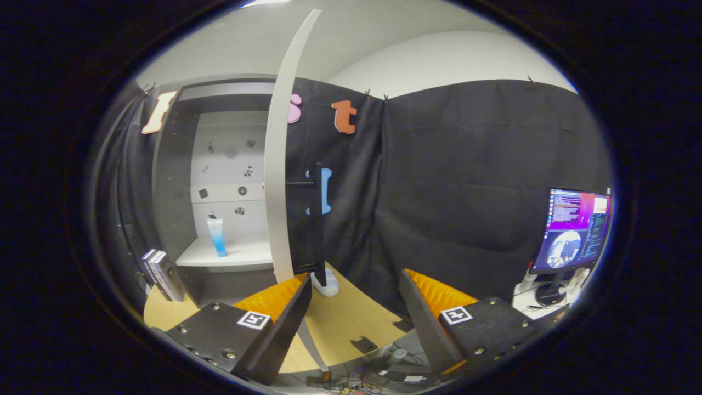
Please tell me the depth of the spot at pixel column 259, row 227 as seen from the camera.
729 mm
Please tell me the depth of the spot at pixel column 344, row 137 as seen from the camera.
1126 mm
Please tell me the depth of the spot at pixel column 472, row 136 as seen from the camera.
744 mm
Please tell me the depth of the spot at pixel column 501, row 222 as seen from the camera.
665 mm
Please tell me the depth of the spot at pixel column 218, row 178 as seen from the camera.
604 mm
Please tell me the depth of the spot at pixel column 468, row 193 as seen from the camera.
800 mm
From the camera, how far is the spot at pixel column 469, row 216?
797 mm
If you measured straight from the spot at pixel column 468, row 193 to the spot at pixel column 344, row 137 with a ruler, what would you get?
857 mm
